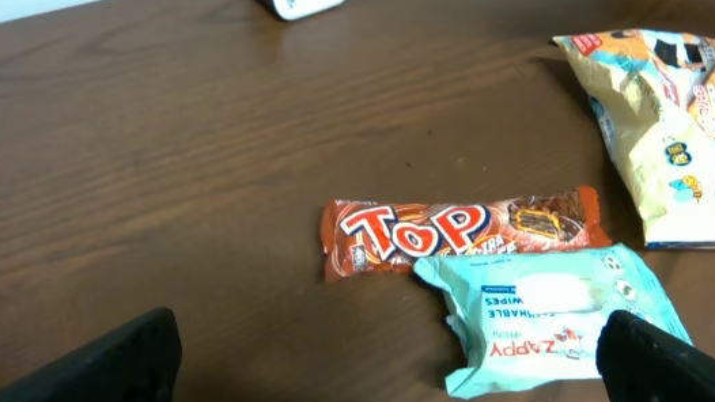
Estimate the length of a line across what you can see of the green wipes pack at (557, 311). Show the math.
Actual size ≈ 10.8 cm
Endpoints: (452, 327), (664, 295)
Apparent size = √((664 - 452)² + (327 - 295)²) = 214 px
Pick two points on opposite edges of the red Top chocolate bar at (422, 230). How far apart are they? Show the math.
Actual size ≈ 16.9 cm
Endpoints: (322, 241), (598, 211)
Apparent size = √((598 - 322)² + (241 - 211)²) = 278 px
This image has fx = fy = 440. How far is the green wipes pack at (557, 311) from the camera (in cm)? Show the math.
Distance = focal length × actual size / apparent size = 440 × 10.8 / 214 = 22.2 cm
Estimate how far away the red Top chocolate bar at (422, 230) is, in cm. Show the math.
Distance = focal length × actual size / apparent size = 440 × 16.9 / 278 = 26.7 cm
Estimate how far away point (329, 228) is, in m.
0.27
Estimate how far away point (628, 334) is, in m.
0.08
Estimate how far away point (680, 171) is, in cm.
25.1
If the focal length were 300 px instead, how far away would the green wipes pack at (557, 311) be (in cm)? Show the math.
Distance = focal length × actual size / apparent size = 300 × 10.8 / 214 = 15.1 cm
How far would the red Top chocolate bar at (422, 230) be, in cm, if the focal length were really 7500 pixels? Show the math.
Distance = focal length × actual size / apparent size = 7500 × 16.9 / 278 = 455.9 cm
